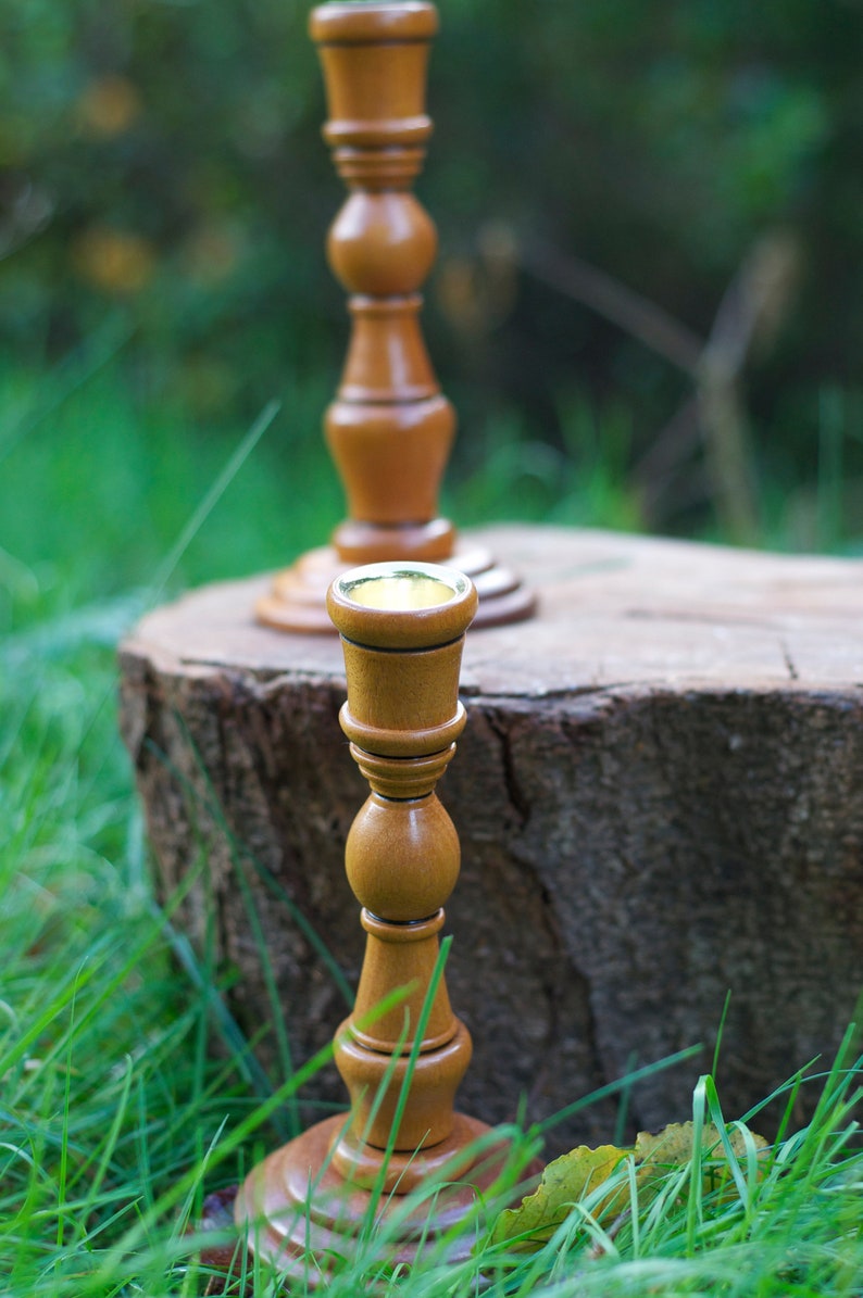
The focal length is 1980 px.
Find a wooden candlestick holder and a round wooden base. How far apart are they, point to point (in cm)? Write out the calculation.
Wooden candlestick holder: at (398, 941), depth ≈ 62.0 cm
Round wooden base: at (325, 566), depth ≈ 79.2 cm
Offset in the image plane ≈ 12.9 cm
Depth offset = 79.2 − 62.0 = 17.2 cm
Straight-line distance = √(offset in the image plane² + depth offset²) = √(12.9² + 17.2²) = 21.5 cm
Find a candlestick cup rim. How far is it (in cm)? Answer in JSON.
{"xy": [402, 604], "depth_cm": 59.6}
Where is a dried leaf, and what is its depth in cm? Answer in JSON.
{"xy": [558, 1196], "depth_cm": 61.2}
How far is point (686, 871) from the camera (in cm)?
74.0
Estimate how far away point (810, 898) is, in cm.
73.6
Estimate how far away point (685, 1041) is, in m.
0.769
